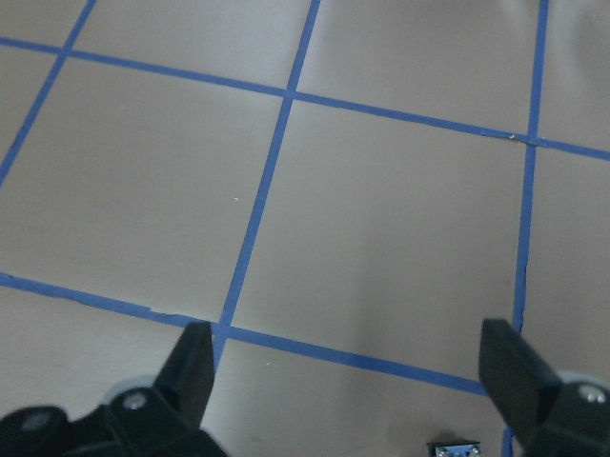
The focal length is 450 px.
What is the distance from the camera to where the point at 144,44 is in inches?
18.06

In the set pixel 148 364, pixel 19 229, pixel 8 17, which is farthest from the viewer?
pixel 8 17

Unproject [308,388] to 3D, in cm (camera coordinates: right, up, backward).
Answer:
(-0.3, -12.7, -34.8)

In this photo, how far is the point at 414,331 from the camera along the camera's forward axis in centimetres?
36.5

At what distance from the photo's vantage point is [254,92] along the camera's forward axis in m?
0.441

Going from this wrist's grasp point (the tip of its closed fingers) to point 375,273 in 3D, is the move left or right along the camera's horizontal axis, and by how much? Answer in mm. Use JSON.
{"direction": "right", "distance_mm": 42}

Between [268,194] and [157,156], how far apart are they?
0.363ft

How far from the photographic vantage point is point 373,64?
455 millimetres

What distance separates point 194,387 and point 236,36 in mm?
420

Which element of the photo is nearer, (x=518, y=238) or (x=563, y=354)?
(x=563, y=354)

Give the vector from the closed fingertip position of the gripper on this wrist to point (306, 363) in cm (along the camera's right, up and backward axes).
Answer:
(-1.6, -7.0, -19.5)

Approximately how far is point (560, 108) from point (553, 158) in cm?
5.9

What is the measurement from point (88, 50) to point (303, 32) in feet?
0.728

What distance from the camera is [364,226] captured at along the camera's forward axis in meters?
0.395

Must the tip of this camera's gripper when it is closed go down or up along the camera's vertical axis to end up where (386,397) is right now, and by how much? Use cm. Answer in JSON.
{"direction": "down", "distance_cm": 9.4}

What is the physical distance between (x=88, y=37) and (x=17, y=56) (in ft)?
0.236

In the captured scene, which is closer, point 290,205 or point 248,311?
point 248,311

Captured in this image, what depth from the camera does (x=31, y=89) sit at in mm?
437

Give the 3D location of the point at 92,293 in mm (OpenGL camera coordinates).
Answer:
(-183, -56, -370)

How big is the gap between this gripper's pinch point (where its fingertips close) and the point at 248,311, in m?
0.220

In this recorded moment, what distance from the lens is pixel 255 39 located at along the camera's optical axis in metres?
0.463

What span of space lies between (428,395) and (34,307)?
326 millimetres

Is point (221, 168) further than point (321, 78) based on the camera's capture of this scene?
No

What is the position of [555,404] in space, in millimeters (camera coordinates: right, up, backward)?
(54, -40, -99)

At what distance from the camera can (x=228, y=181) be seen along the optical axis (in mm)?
407

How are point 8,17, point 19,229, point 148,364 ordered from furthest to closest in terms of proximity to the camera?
point 8,17 → point 19,229 → point 148,364

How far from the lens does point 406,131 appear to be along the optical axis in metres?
0.429
